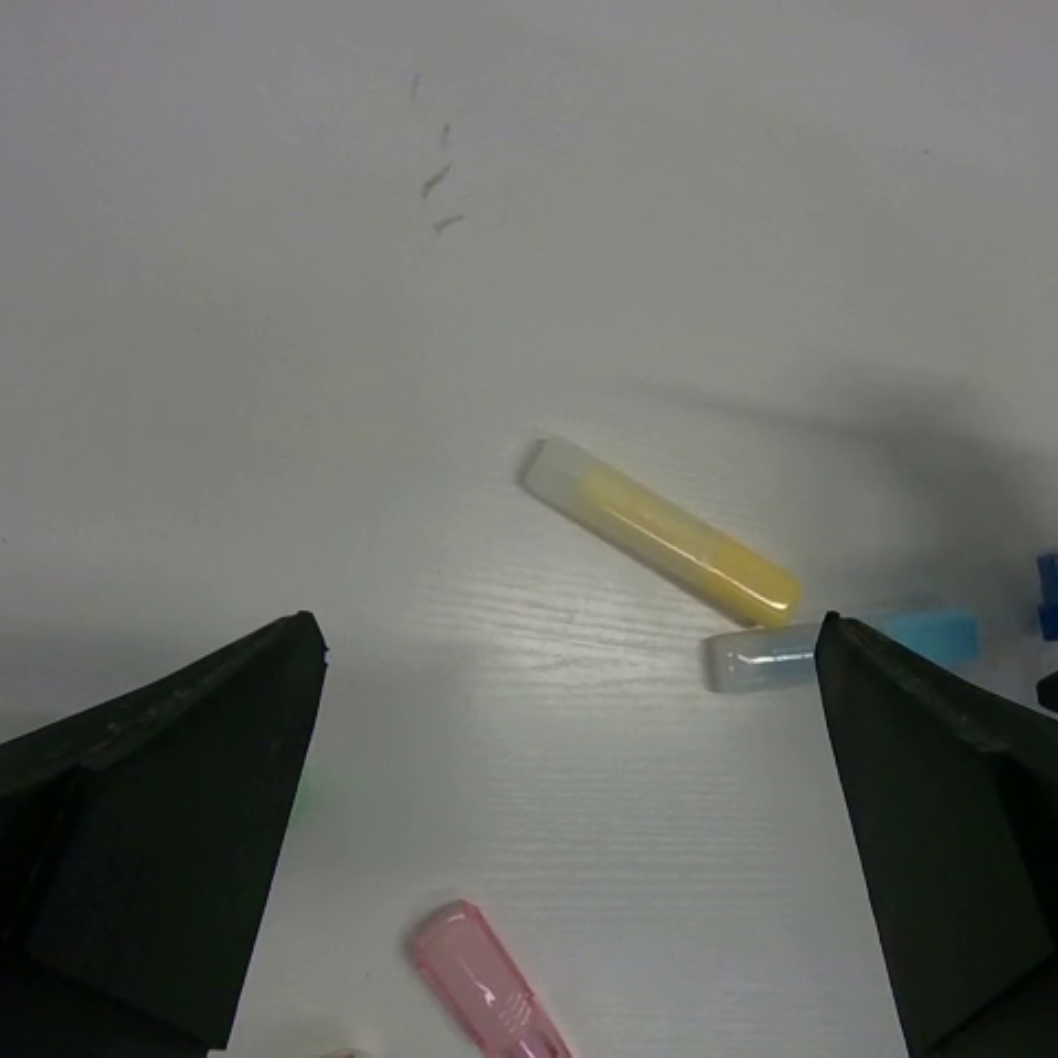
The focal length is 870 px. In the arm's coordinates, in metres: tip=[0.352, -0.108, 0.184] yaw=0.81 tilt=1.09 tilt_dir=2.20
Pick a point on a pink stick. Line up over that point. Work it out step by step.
Pink stick: pixel (481, 984)
Going straight down, the gripper lands at: (431, 669)
Gap right in the image ~ 0.019 m
Gap up in the image ~ -0.109 m
Image right, in the arm's axes = (cos(yaw), sin(yaw)) = (cos(0.81), sin(0.81)) = (0.689, 0.724)
Image up, in the arm's axes = (-sin(yaw), cos(yaw)) = (-0.724, 0.689)
Move = gap right * image right + gap up * image up = 0.019 * (0.689, 0.724) + (-0.109) * (-0.724, 0.689) = (0.092, -0.061) m
New position = tip + move = (0.352, -0.108) + (0.092, -0.061) = (0.444, -0.169) m
Distance to move = sqrt(0.092**2 + (-0.061)**2) = 0.110 m
Lined up already (within 0.02 m)? 0.110 >= 0.02, so no
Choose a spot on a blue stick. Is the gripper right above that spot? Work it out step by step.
Blue stick: pixel (781, 657)
Going straight down, the gripper lands at: (431, 669)
Gap right in the image ~ 0.137 m
Gap up in the image ~ 0.004 m
Image right, in the arm's axes = (cos(yaw), sin(yaw)) = (cos(0.81), sin(0.81)) = (0.689, 0.724)
Image up, in the arm's axes = (-sin(yaw), cos(yaw)) = (-0.724, 0.689)
Move = gap right * image right + gap up * image up = 0.137 * (0.689, 0.724) + 0.004 * (-0.724, 0.689) = (0.091, 0.102) m
New position = tip + move = (0.352, -0.108) + (0.091, 0.102) = (0.443, -0.006) m
Distance to move = sqrt(0.091**2 + 0.102**2) = 0.137 m
Lined up (within 0.02 m)? 0.137 >= 0.02, so no
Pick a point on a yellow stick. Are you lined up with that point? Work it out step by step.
Yellow stick: pixel (660, 527)
Going straight down, the gripper lands at: (431, 669)
Gap right in the image ~ 0.083 m
Gap up in the image ~ 0.053 m
Image right, in the arm's axes = (cos(yaw), sin(yaw)) = (cos(0.81), sin(0.81)) = (0.689, 0.724)
Image up, in the arm's axes = (-sin(yaw), cos(yaw)) = (-0.724, 0.689)
Move = gap right * image right + gap up * image up = 0.083 * (0.689, 0.724) + 0.053 * (-0.724, 0.689) = (0.019, 0.097) m
New position = tip + move = (0.352, -0.108) + (0.019, 0.097) = (0.371, -0.011) m
Distance to move = sqrt(0.019**2 + 0.097**2) = 0.099 m
Lined up (within 0.02 m)? 0.099 >= 0.02, so no
